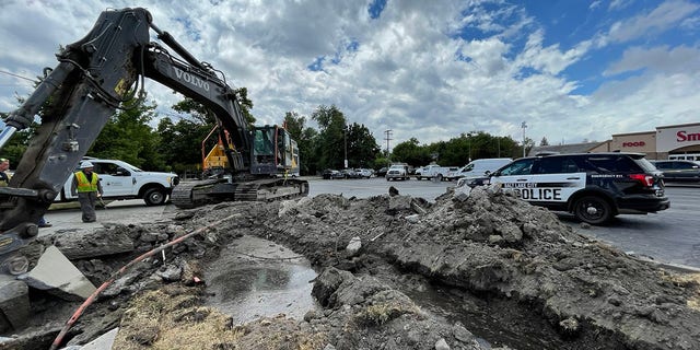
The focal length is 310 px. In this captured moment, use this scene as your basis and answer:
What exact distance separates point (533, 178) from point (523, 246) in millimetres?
4922

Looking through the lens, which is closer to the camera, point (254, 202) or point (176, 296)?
point (176, 296)

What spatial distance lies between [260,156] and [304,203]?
3.03 metres

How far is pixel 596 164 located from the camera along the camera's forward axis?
26.2ft

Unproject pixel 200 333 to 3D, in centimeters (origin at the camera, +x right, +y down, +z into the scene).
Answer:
(-139, 147, 290)

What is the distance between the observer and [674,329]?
2598 millimetres

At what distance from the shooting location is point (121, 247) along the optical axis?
16.4 ft

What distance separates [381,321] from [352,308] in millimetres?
398

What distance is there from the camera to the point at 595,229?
297 inches

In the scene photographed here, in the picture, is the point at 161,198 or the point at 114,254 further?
the point at 161,198

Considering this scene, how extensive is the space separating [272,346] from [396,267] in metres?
2.74

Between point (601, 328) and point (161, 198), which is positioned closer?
point (601, 328)

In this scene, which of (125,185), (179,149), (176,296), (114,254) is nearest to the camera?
(176,296)

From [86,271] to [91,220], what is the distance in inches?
226

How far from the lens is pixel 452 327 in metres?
2.68

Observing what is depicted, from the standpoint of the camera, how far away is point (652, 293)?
328 centimetres

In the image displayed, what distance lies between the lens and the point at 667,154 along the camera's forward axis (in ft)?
121

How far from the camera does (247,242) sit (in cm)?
680

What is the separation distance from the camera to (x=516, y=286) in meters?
3.70

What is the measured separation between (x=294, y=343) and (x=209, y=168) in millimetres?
10892

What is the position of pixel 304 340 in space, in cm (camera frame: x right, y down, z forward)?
(-39, 141, 265)

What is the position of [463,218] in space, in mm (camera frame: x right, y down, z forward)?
(1911, 729, 5254)

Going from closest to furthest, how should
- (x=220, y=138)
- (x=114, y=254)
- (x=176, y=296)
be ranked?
1. (x=176, y=296)
2. (x=114, y=254)
3. (x=220, y=138)
